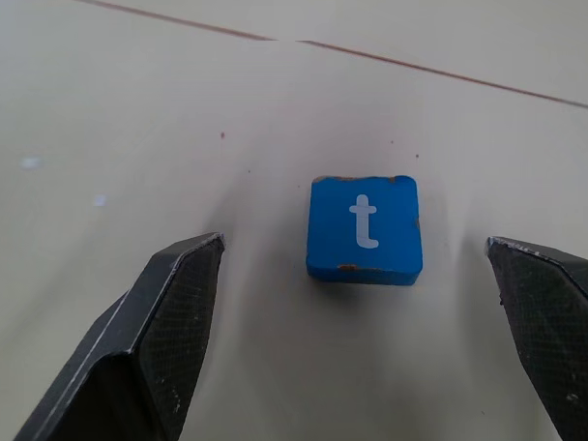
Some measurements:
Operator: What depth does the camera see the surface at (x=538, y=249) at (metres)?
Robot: 0.084
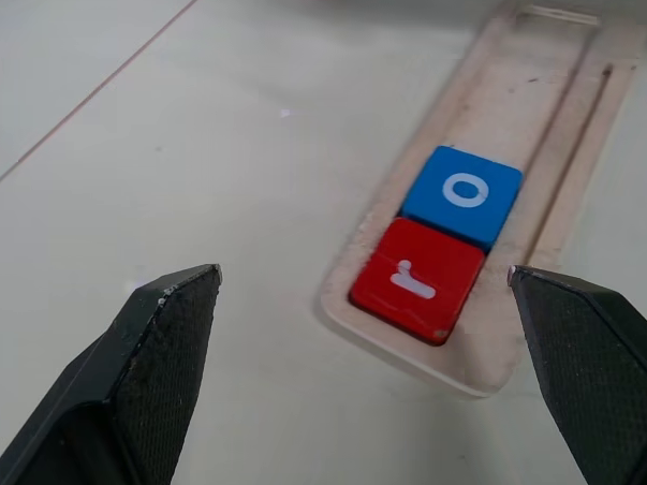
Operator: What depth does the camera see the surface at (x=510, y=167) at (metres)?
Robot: 0.135
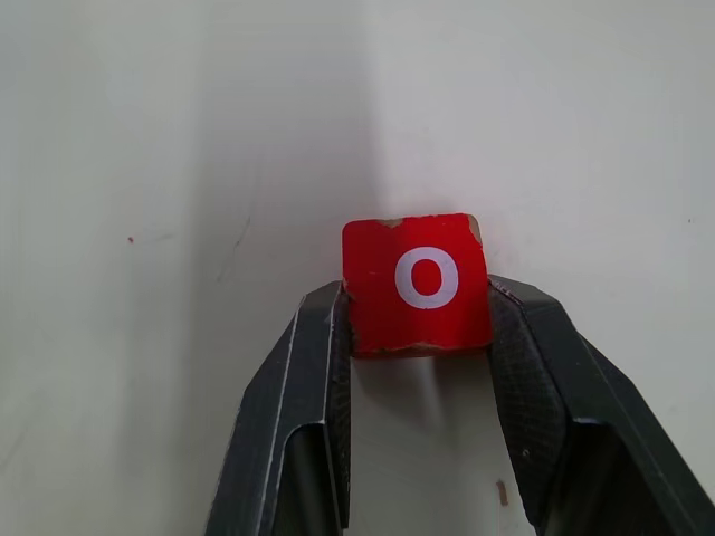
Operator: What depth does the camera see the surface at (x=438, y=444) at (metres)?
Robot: 0.096
